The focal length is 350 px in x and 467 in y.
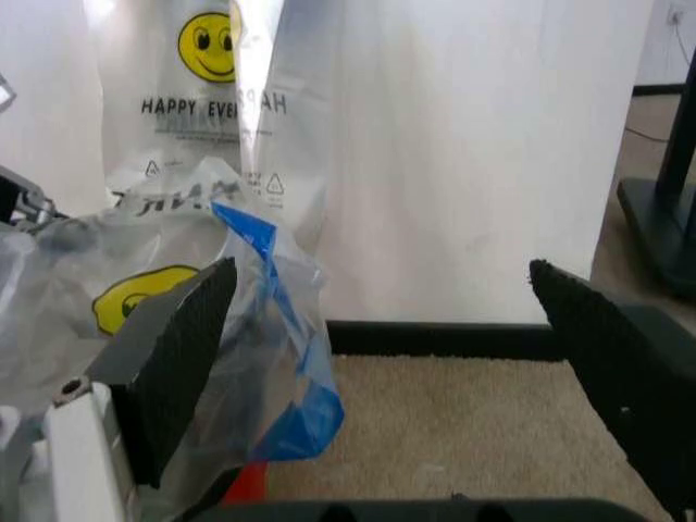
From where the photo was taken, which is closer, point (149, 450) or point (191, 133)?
point (149, 450)

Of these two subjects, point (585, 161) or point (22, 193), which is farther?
point (585, 161)

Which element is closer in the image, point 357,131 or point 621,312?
point 621,312

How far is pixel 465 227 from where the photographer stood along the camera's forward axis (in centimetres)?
52.4

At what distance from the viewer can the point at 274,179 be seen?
36.7cm

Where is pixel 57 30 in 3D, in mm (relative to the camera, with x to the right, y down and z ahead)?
(-397, -240, 487)

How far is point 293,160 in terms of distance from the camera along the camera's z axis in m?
0.38

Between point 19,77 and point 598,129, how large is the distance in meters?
0.82

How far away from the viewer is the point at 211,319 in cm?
10.0

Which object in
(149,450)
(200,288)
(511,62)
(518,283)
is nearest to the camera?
(149,450)

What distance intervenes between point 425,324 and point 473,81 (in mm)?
287

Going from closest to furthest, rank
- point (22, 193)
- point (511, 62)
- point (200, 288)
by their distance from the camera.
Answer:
point (200, 288)
point (22, 193)
point (511, 62)

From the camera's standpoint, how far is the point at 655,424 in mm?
76

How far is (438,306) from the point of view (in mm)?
573

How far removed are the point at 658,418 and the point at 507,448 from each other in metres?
0.46

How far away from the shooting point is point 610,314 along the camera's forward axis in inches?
3.44

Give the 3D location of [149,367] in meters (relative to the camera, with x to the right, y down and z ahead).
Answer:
(-0.040, 0.016, 0.072)

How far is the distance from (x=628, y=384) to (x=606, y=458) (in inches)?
19.36

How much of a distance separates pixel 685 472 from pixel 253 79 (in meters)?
0.36

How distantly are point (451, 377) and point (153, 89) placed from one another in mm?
535

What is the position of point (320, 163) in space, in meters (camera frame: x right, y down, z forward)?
(-0.026, -0.083, 0.396)

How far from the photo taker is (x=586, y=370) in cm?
9.6

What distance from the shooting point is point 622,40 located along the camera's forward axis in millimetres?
426
